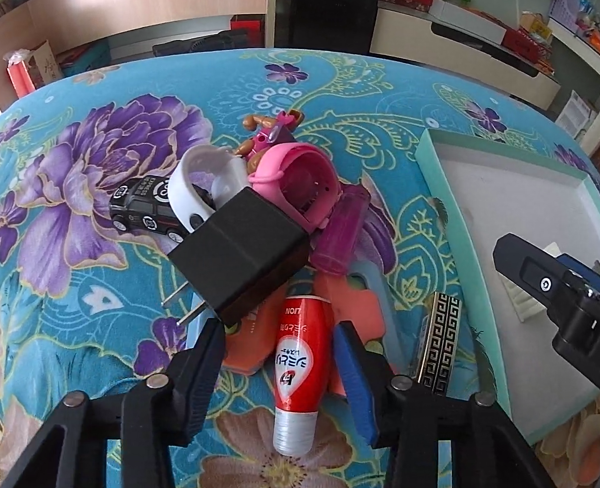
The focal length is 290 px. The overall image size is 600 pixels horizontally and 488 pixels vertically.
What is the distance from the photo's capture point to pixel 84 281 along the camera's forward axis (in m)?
0.144

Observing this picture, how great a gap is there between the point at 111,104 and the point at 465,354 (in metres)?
0.379

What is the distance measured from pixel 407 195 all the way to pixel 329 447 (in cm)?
17.5

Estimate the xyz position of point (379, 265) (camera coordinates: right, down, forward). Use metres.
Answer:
(0.049, 0.013, 0.176)

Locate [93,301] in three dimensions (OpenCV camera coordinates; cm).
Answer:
(-12.1, 3.3, 13.8)

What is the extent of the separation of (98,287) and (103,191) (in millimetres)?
80

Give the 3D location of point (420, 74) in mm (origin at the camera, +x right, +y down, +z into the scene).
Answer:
(159, -217, 308)

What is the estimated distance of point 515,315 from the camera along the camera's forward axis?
0.160 m

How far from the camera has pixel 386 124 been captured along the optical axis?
244mm

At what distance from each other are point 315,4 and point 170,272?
1.178 meters

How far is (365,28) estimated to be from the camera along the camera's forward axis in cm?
93.7

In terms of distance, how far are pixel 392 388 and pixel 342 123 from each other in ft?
0.718

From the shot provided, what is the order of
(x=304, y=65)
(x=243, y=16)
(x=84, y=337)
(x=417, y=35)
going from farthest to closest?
1. (x=243, y=16)
2. (x=417, y=35)
3. (x=304, y=65)
4. (x=84, y=337)

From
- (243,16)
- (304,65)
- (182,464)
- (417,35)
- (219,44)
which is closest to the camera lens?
(182,464)

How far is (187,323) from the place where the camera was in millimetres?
139

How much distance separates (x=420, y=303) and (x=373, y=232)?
0.056m

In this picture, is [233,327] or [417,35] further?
[417,35]

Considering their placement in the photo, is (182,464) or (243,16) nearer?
(182,464)

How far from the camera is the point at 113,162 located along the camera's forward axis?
0.195 meters

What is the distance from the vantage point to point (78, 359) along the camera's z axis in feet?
0.389

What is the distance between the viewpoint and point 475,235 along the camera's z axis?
0.627ft

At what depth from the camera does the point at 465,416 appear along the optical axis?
0.063 meters
